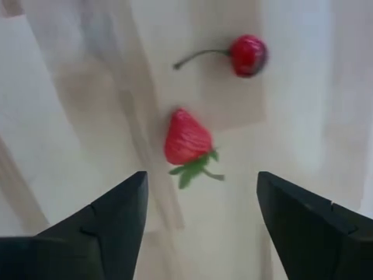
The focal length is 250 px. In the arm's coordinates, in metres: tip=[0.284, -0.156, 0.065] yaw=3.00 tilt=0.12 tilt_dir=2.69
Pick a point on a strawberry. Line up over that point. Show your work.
Strawberry: pixel (188, 138)
Spot straight below the gripper: (189, 128)
Gap right in the image ≈ -0.001 m
Gap up in the image ≈ -0.007 m
Image right, in the arm's axes = (cos(yaw), sin(yaw)) = (cos(3.00), sin(3.00)) = (-0.990, 0.141)
Image up, in the arm's axes = (-sin(yaw), cos(yaw)) = (-0.141, -0.990)
Move = gap right × image right + gap up × image up = -0.001 × (-0.990, 0.141) + (-0.007) × (-0.141, -0.990) = (0.002, 0.007) m
New position = tip + move = (0.284, -0.156) + (0.002, 0.007) = (0.286, -0.149) m
Length of the move = √(0.002² + 0.007²) = 0.007 m
Lined up already (within 0.02 m)? 0.007 < 0.02, so yes
